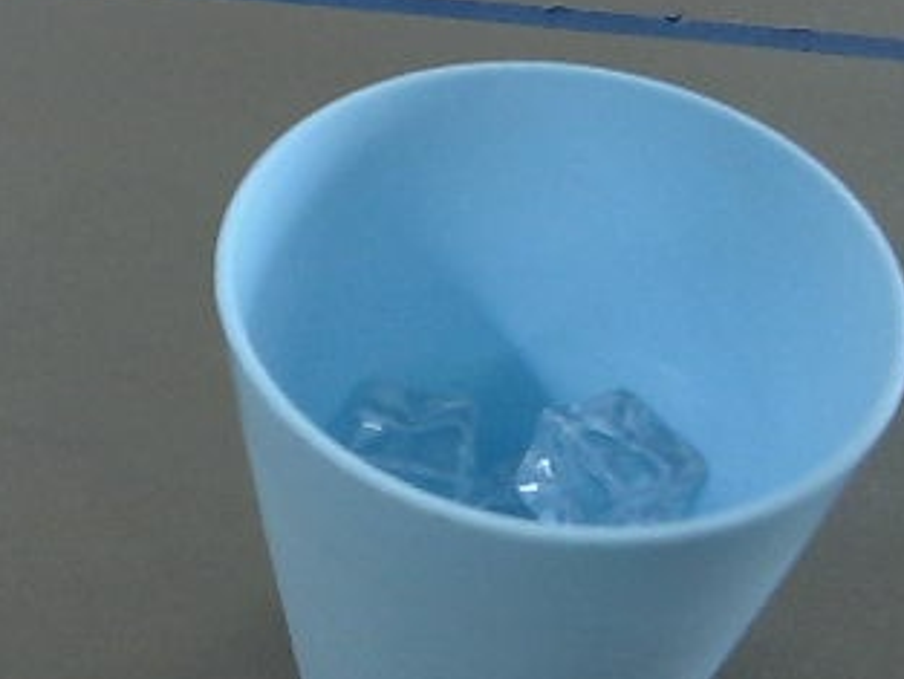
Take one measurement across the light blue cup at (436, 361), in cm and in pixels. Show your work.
Actual size ≈ 7.3 cm
Opposite edges: (226, 216), (770, 592)
Apparent size = sqrt((770 - 226)^2 + (592 - 216)^2) = 661 px
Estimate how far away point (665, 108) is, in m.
0.176
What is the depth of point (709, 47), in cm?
33.9
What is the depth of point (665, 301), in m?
0.189
